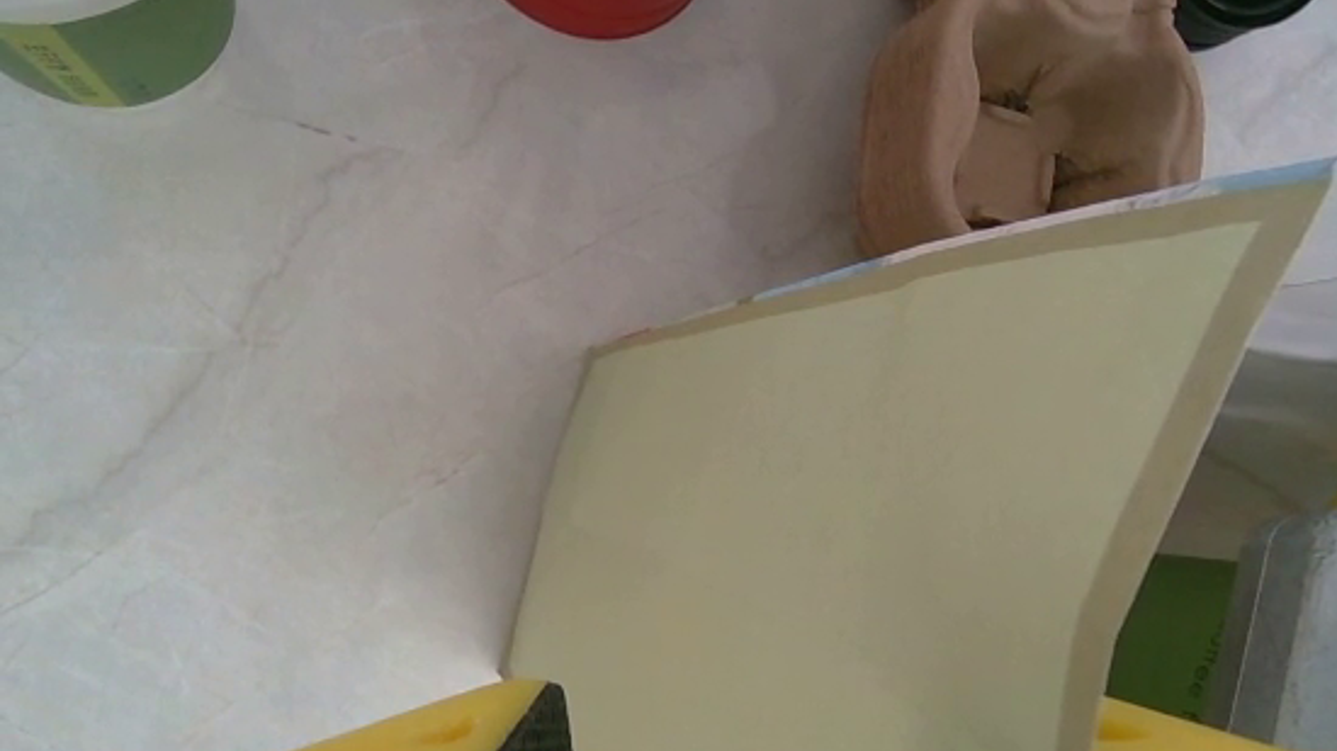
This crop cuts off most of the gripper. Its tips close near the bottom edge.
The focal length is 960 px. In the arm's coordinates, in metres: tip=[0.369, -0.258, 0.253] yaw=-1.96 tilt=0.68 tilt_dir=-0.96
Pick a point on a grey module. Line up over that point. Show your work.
Grey module: pixel (1316, 659)
Spot straight below the gripper: (476, 547)
Error right in the image ≈ 0.076 m
Error up in the image ≈ 0.000 m
Image right, in the arm's axes = (cos(yaw), sin(yaw)) = (cos(-1.96), sin(-1.96)) = (-0.379, -0.925)
Image up, in the arm's axes = (-sin(yaw), cos(yaw)) = (0.925, -0.379)
Move = error right × image right + error up × image up = 0.076 × (-0.379, -0.925) + 0.000 × (0.925, -0.379) = (-0.029, -0.070) m
Target = tip + move = (0.369, -0.258) + (-0.029, -0.070) = (0.340, -0.328) m
Distance to move = √((-0.029)² + (-0.070)²) = 0.076 m
Lined up to begin with (within 0.02 m)? 0.076 ≥ 0.02, so no
